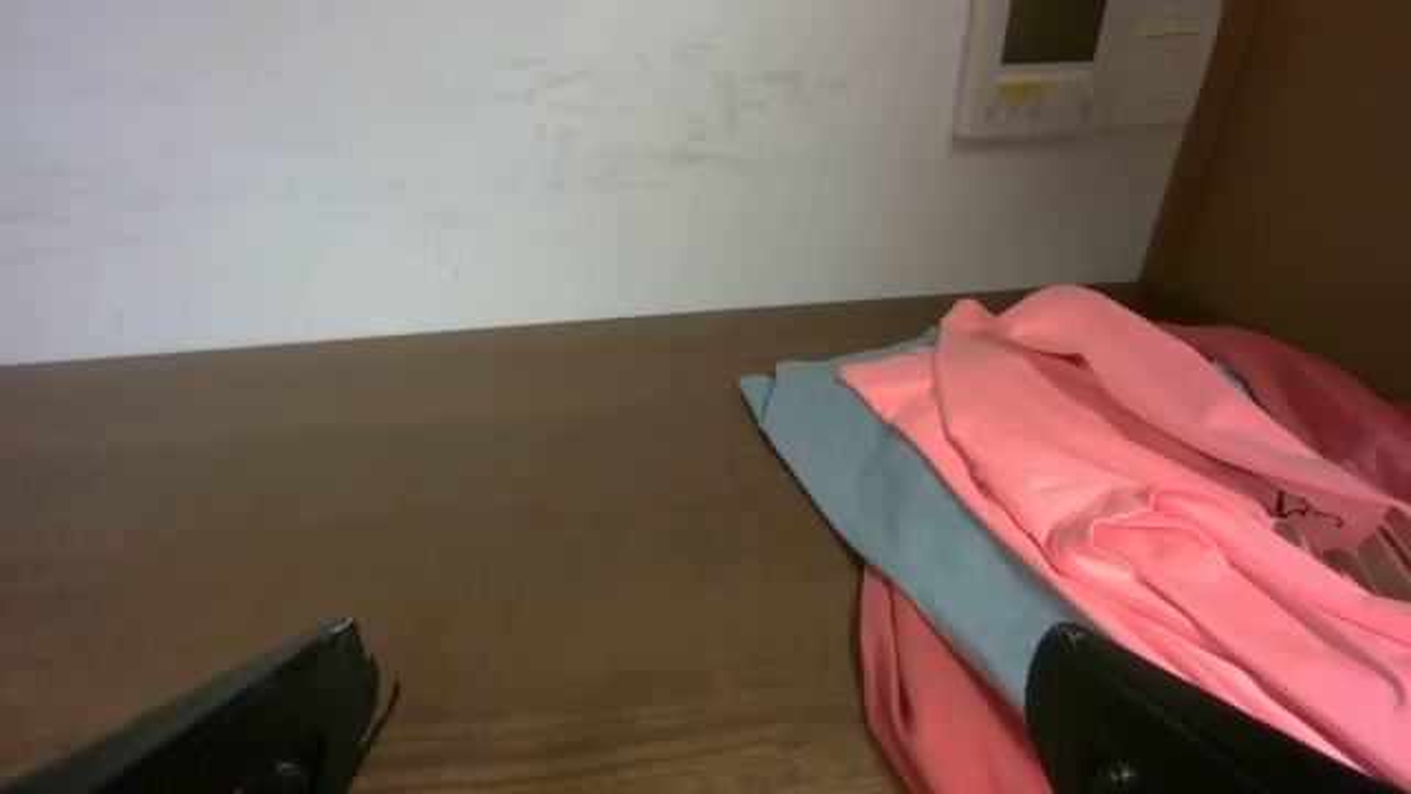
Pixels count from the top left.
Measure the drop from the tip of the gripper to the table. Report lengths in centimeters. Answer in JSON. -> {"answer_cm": 17.1}
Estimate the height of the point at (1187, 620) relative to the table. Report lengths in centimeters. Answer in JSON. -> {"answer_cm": 3.7}
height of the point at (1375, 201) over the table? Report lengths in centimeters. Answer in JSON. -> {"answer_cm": 11.5}
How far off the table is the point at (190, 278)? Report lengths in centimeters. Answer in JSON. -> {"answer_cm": 6.3}
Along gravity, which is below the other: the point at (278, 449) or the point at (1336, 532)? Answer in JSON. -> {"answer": "point at (278, 449)"}
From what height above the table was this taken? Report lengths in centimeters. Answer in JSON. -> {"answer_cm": 24.8}
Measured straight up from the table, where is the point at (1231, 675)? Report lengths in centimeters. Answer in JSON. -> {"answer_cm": 3.8}
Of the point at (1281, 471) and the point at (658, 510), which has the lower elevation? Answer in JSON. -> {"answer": "point at (658, 510)"}
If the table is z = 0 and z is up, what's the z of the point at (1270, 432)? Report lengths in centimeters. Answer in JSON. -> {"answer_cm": 5.6}
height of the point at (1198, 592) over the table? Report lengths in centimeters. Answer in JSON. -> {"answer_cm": 3.7}
